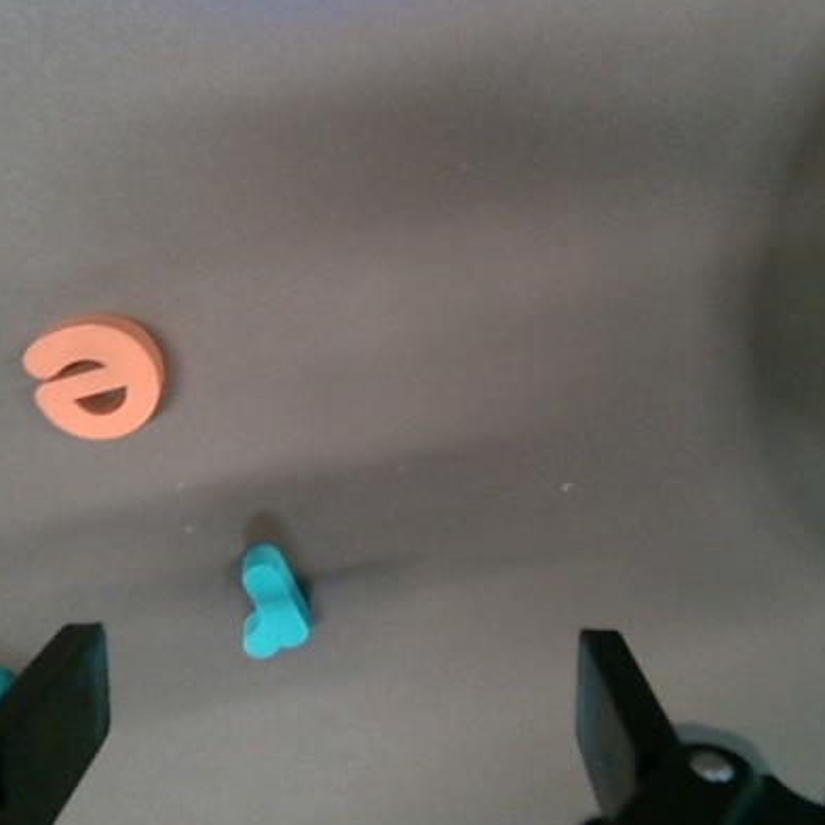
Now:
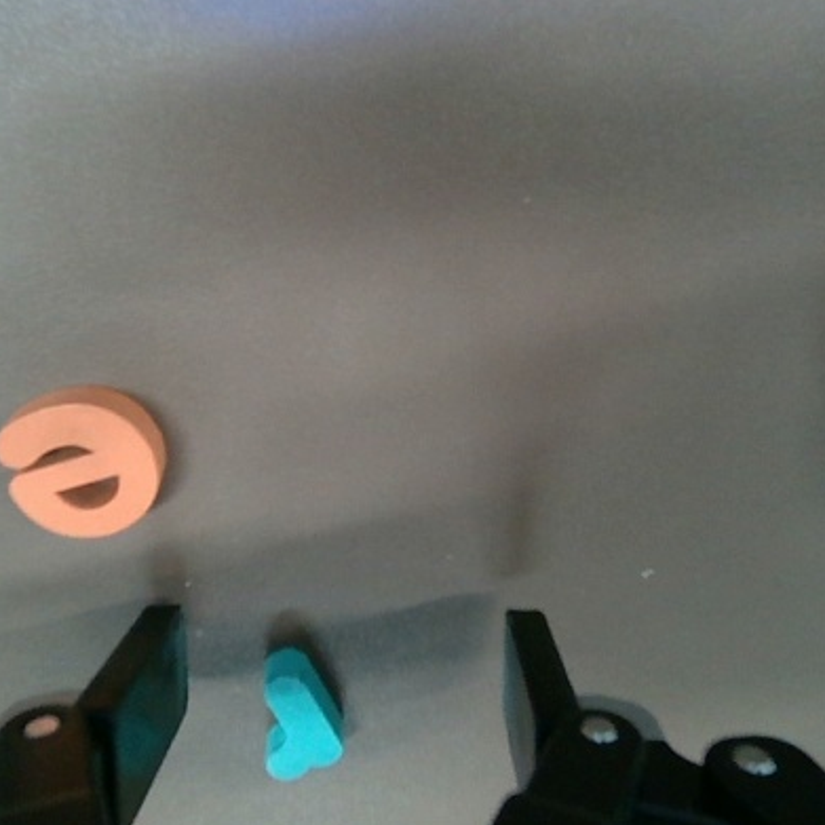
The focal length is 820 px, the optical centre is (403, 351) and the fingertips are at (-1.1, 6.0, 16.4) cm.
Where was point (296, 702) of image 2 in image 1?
[270, 592]
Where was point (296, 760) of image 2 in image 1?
[268, 641]
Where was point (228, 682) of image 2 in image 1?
[213, 573]
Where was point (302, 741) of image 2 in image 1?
[274, 625]
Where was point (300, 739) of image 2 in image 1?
[273, 624]
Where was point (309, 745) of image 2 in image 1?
[280, 629]
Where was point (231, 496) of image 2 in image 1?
[219, 412]
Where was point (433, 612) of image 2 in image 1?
[389, 516]
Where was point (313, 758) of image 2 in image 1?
[283, 640]
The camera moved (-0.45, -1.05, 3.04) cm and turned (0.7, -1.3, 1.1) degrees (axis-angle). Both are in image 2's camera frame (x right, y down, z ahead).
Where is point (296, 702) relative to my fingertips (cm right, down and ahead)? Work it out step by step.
Same point in image 1: (270, 592)
Lens distortion: small
With the camera's turn undone = (270, 592) rotated by (-0.7, 1.3, -1.1) degrees = (293, 604)
Disparity in y = 604 - 702 = -98 px
Pixels from centre = 604 - 351 = 253 px
Depth = (focal length * move down - pixels from centre * move ahead) / disparity = (820 * (-1.05) - 253 * 3.04) / (-98) = (-861 - 769.12) / (-98) = -1630.12 / (-98) = 16.6 cm
Right of the camera = (x - centre x) * depth / focal length = (296 - 403) * 16.6 / 820 = -2.2 cm
Down from the camera = (y - centre y) * depth / focal length = (702 - 351) * 16.6 / 820 = 7.1 cm
Offset = (right, down, depth) - fingertips = (-2.2, 7.1, 16.6) - (-1.1, 6.0, 16.4) = (-1.1, 1.1, 0.2) cm
Would the fingertips close on that exact spot? maybe
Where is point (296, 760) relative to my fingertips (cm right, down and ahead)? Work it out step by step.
Same point in image 1: (268, 641)
Lens distortion: small
With the camera's turn undone = (268, 641) rotated by (-0.7, 1.3, -1.1) degrees = (292, 654)
Disparity in y = 654 - 760 = -106 px
Pixels from centre = 654 - 351 = 303 px
Depth = (focal length * move down - pixels from centre * move ahead) / disparity = (820 * (-1.05) - 303 * 3.04) / (-106) = (-861 - 921.12) / (-106) = -1782.12 / (-106) = 16.8 cm
Right of the camera = (x - centre x) * depth / focal length = (296 - 403) * 16.8 / 820 = -2.2 cm
Down from the camera = (y - centre y) * depth / focal length = (760 - 351) * 16.8 / 820 = 8.4 cm
Offset = (right, down, depth) - fingertips = (-2.2, 8.4, 16.8) - (-1.1, 6.0, 16.4) = (-1.1, 2.4, 0.4) cm
Would the fingertips close on that exact spot? no
